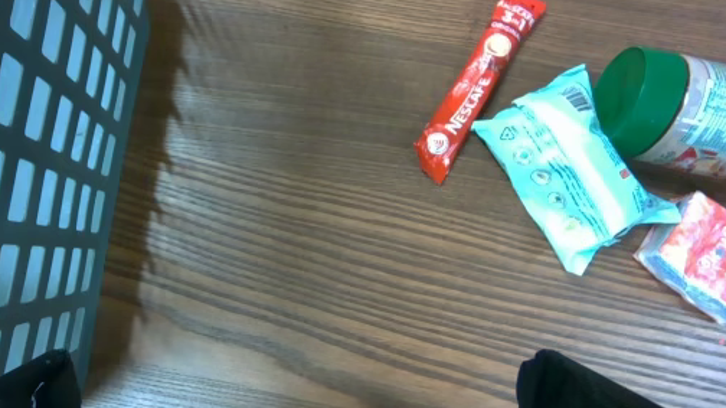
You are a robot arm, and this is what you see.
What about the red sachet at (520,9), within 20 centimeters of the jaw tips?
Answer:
No
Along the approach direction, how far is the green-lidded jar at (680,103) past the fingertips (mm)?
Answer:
195
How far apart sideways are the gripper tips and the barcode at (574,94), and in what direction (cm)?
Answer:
17 to the right
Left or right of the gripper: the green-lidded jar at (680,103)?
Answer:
right
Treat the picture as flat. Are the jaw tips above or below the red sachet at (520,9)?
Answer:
Below
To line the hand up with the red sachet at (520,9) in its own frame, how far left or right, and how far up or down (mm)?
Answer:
155 to the right, 55 up
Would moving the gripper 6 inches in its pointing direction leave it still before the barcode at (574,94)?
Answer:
Yes
